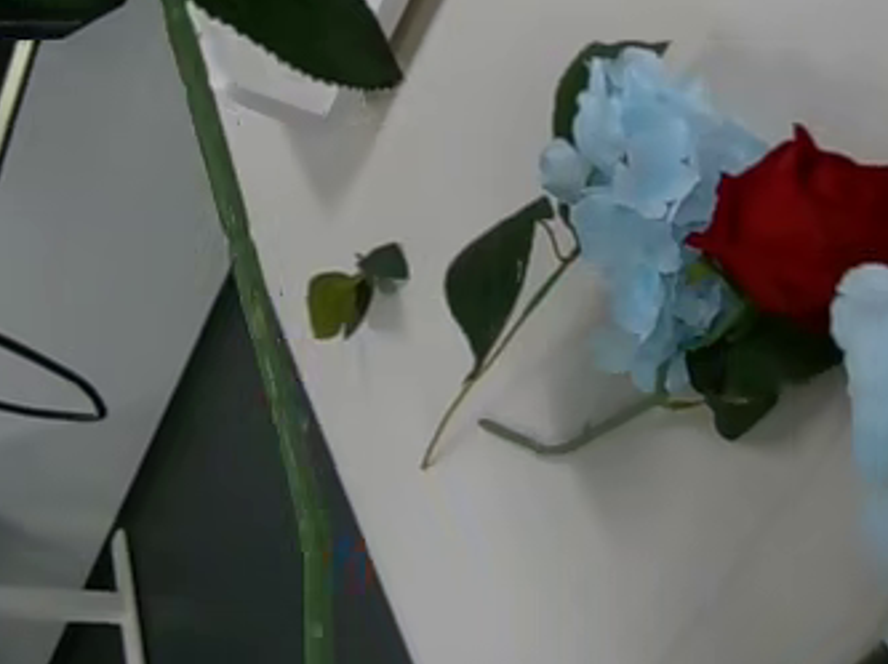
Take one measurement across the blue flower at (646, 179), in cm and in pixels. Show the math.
Real size ≈ 14.2 cm
Endpoints: (603, 367), (670, 76)
Size in the image = √((670 − 603)² + (367 − 76)²) = 299 px
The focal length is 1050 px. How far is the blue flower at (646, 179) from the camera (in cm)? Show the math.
Distance from the camera = focal length × real size / size in the image = 1050 × 14.2 / 299 = 49.9 cm
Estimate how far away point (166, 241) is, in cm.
292.8
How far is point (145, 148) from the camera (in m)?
2.745
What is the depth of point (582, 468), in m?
0.544
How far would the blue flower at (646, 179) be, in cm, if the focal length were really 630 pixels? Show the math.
Distance from the camera = focal length × real size / size in the image = 630 × 14.2 / 299 = 29.9 cm
